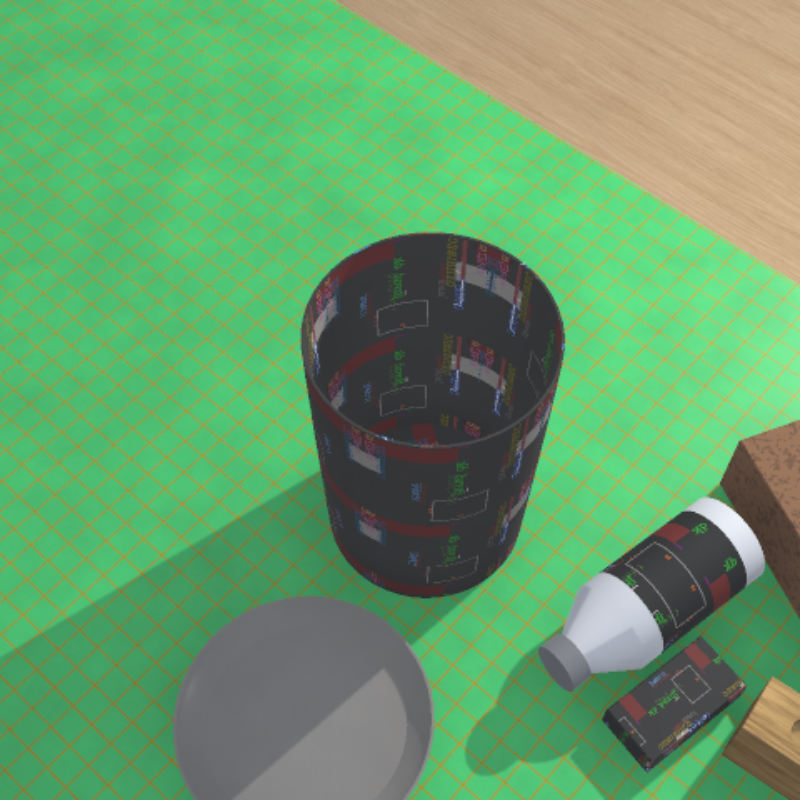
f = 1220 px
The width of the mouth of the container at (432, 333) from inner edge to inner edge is 5.1 inches.
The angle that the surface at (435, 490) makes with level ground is 89°.
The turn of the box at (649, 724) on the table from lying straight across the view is 37°.
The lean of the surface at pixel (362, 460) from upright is 1°.
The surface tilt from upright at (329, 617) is 56°.
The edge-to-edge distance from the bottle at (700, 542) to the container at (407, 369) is 1.9 inches.
